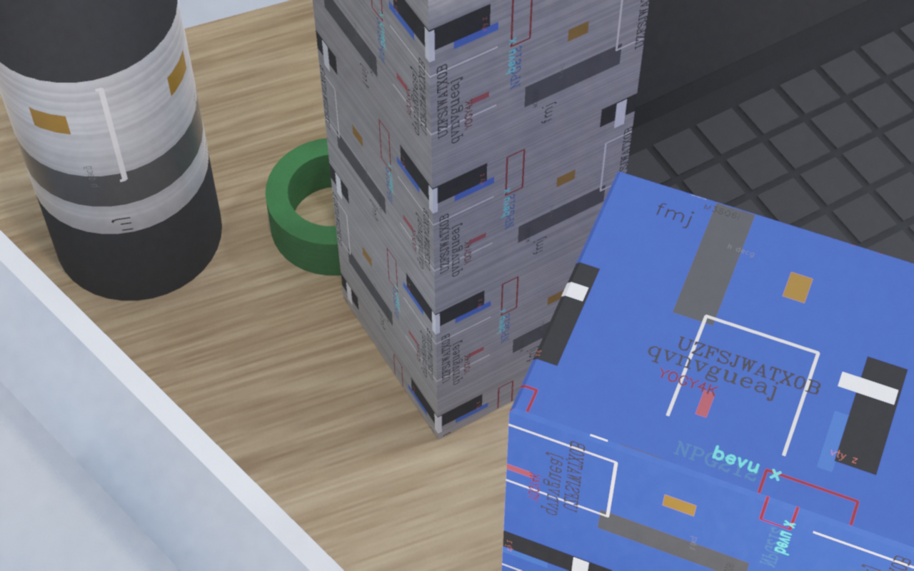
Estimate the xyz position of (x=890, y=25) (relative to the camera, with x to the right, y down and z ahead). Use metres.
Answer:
(0.167, -0.100, 0.641)

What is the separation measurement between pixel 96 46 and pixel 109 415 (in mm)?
107

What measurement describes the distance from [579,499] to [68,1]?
0.229 meters

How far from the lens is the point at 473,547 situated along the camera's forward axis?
530 mm

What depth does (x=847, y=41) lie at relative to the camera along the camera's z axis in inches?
25.06

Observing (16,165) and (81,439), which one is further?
(16,165)

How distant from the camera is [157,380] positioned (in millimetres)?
565

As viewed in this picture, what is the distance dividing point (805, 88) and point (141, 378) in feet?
0.996

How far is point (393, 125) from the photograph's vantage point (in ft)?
1.462

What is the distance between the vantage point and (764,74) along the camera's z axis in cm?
62.7

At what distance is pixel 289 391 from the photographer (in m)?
0.563

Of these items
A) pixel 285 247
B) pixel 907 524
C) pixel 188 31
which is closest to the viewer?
pixel 907 524

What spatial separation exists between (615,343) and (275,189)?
0.960 ft

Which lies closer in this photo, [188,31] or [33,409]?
[33,409]

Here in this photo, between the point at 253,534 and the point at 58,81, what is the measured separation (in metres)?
0.156

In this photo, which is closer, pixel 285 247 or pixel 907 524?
pixel 907 524

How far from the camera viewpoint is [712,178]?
23.53 inches

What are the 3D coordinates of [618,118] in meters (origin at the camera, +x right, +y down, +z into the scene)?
(0.045, -0.047, 0.463)

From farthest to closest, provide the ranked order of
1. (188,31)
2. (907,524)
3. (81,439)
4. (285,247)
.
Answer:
(188,31) → (285,247) → (81,439) → (907,524)

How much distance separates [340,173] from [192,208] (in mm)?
72

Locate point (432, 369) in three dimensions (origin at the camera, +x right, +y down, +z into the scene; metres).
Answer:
(-0.008, 0.026, 0.519)

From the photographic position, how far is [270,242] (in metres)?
0.598

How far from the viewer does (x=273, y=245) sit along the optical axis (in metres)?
0.597
